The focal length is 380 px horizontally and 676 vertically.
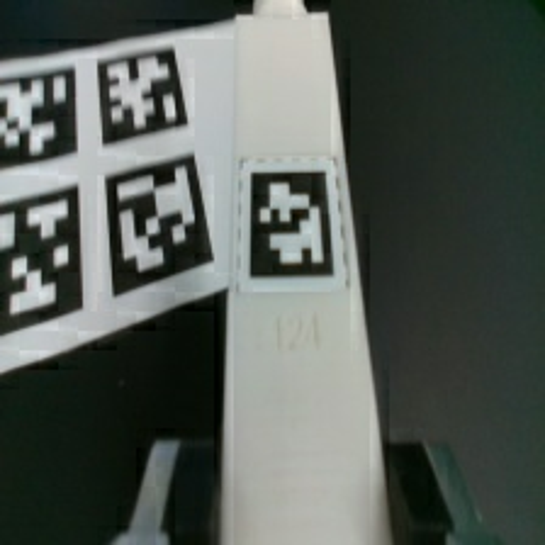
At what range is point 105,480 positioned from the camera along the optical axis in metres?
0.151

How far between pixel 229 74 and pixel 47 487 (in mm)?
170

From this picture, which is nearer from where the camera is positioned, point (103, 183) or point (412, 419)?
point (412, 419)

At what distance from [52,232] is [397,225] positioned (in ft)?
0.597

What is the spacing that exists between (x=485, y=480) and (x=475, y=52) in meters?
0.202

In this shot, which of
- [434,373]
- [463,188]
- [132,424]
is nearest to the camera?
[132,424]

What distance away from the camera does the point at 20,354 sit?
16.7 centimetres

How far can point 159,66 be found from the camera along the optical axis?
25.0 cm

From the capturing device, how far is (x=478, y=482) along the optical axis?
16.4 centimetres

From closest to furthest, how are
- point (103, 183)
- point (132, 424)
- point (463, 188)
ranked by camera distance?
point (132, 424) → point (103, 183) → point (463, 188)

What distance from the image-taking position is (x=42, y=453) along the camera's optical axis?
0.152 metres

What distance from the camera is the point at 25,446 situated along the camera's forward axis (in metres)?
0.153

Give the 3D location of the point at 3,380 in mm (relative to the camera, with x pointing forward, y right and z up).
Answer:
(162, -115, -27)

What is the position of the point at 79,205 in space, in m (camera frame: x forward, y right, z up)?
(0.200, -0.102, 0.018)

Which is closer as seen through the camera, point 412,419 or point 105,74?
point 412,419

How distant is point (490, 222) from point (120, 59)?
23.4cm

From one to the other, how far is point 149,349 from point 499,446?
15.9 cm

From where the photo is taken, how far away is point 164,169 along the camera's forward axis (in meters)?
0.216

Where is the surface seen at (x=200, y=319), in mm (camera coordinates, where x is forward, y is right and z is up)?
(182, -36, -14)

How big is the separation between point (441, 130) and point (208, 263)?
0.162 metres

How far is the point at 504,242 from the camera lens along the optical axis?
220mm

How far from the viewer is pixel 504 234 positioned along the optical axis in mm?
223

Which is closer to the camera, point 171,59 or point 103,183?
point 103,183
